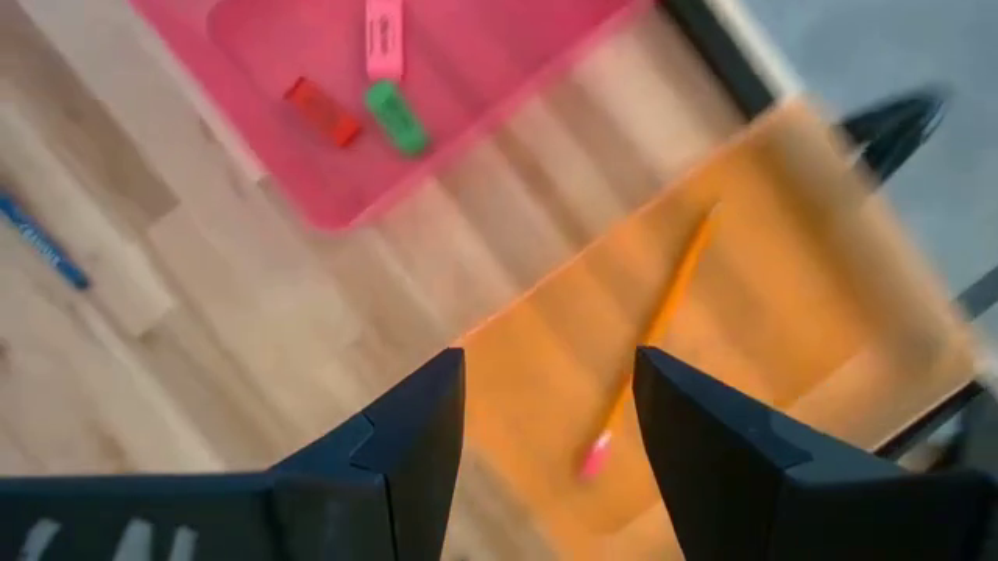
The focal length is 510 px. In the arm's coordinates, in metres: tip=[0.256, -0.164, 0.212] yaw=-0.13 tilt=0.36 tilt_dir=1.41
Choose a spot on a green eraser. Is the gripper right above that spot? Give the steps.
Green eraser: at (385, 103)
Going straight down, the gripper lands at: (520, 309)
Error right in the image ≈ -0.085 m
Error up in the image ≈ 0.129 m
Image right, in the arm's axes = (cos(yaw), sin(yaw)) = (cos(-0.13), sin(-0.13)) = (0.992, -0.130)
Image up, in the arm's axes = (-sin(yaw), cos(yaw)) = (0.130, 0.992)
Move = error right * image right + error up * image up = -0.085 * (0.992, -0.130) + 0.129 * (0.130, 0.992) = (-0.068, 0.139) m
Target = tip + move = (0.256, -0.164) + (-0.068, 0.139) = (0.188, -0.025) m
Length of the move = sqrt((-0.068)^2 + 0.139^2) = 0.155 m
Lined up (within 0.02 m)? 0.155 >= 0.02, so no
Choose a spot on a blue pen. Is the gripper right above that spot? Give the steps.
Blue pen: at (33, 234)
Going straight down, the gripper lands at: (520, 309)
Error right in the image ≈ -0.308 m
Error up in the image ≈ 0.047 m
Image right, in the arm's axes = (cos(yaw), sin(yaw)) = (cos(-0.13), sin(-0.13)) = (0.992, -0.130)
Image up, in the arm's axes = (-sin(yaw), cos(yaw)) = (0.130, 0.992)
Move = error right * image right + error up * image up = -0.308 * (0.992, -0.130) + 0.047 * (0.130, 0.992) = (-0.299, 0.087) m
Target = tip + move = (0.256, -0.164) + (-0.299, 0.087) = (-0.043, -0.077) m
Length of the move = sqrt((-0.299)^2 + 0.087^2) = 0.311 m
Lined up (within 0.02 m)? 0.311 >= 0.02, so no
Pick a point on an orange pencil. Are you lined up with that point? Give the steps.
Orange pencil: at (657, 329)
Going straight down, the gripper lands at: (520, 309)
Error right in the image ≈ 0.090 m
Error up in the image ≈ -0.012 m
Image right, in the arm's axes = (cos(yaw), sin(yaw)) = (cos(-0.13), sin(-0.13)) = (0.992, -0.130)
Image up, in the arm's axes = (-sin(yaw), cos(yaw)) = (0.130, 0.992)
Move = error right * image right + error up * image up = 0.090 * (0.992, -0.130) + (-0.012) * (0.130, 0.992) = (0.088, -0.024) m
Target = tip + move = (0.256, -0.164) + (0.088, -0.024) = (0.344, -0.188) m
Length of the move = sqrt(0.088^2 + (-0.024)^2) = 0.091 m
Lined up (within 0.02 m)? 0.091 >= 0.02, so no
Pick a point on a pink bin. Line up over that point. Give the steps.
Pink bin: at (487, 45)
Going straight down, the gripper lands at: (520, 309)
Error right in the image ≈ -0.023 m
Error up in the image ≈ 0.169 m
Image right, in the arm's axes = (cos(yaw), sin(yaw)) = (cos(-0.13), sin(-0.13)) = (0.992, -0.130)
Image up, in the arm's axes = (-sin(yaw), cos(yaw)) = (0.130, 0.992)
Move = error right * image right + error up * image up = -0.023 * (0.992, -0.130) + 0.169 * (0.130, 0.992) = (-0.001, 0.171) m
Target = tip + move = (0.256, -0.164) + (-0.001, 0.171) = (0.255, 0.007) m
Length of the move = sqrt((-0.001)^2 + 0.171^2) = 0.171 m
Already lined up (within 0.02 m)? 0.171 >= 0.02, so no
